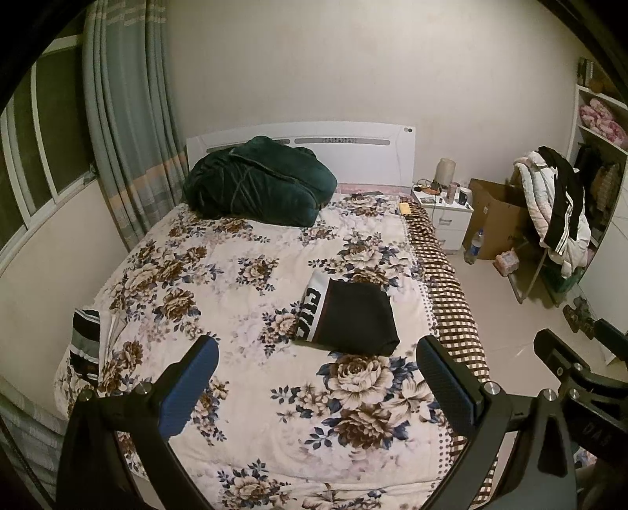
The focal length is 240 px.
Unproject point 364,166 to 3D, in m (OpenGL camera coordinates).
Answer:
(0.337, 0.688, -1.540)

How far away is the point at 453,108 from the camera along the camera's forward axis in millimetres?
1234

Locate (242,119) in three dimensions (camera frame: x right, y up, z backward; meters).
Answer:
(-0.527, 1.045, -1.430)

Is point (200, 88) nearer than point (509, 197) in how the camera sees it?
Yes

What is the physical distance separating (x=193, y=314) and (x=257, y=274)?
302mm

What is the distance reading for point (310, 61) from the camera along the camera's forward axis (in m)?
1.152

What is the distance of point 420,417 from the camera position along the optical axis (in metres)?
0.491

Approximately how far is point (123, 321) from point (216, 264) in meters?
0.486

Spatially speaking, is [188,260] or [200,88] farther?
[200,88]

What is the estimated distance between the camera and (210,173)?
1187mm

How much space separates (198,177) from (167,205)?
451 mm

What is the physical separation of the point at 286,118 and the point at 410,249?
119.5 cm

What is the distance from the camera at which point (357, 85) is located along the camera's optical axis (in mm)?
1242

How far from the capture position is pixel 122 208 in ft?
3.445

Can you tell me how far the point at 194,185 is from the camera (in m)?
1.238

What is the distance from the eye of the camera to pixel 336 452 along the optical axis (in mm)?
451

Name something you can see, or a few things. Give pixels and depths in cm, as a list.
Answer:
- floral quilt (243, 283): 90.1 cm
- folded black garment (355, 320): 74.4 cm
- white nightstand (448, 216): 146.2 cm
- brown checked blanket (451, 298): 79.0 cm
- white headboard (353, 153): 149.1 cm
